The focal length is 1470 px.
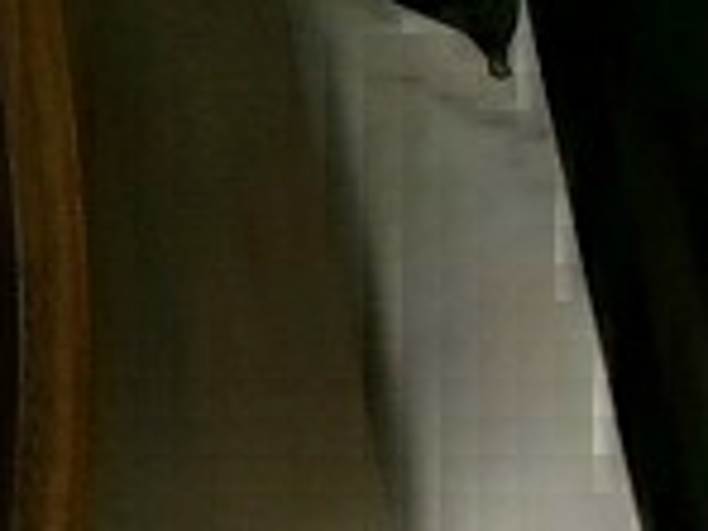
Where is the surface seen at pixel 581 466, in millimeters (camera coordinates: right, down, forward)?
(34, 30, 219)

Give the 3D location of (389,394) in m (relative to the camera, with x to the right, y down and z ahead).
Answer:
(0.005, 0.020, 0.228)

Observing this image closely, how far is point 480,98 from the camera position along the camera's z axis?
0.23 m

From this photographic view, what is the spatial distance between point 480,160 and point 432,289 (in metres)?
0.02

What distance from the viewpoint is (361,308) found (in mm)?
229

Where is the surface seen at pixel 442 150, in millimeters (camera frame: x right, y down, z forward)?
(14, -18, 230)

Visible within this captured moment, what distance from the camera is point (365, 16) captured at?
23.6 cm

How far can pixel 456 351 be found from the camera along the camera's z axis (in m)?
0.23

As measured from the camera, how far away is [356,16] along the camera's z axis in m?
0.24

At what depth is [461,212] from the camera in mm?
228

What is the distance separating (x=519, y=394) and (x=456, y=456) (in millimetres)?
13

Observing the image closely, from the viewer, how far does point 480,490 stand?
0.729 feet

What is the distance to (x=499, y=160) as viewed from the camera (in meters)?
0.23

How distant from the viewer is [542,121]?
227 millimetres
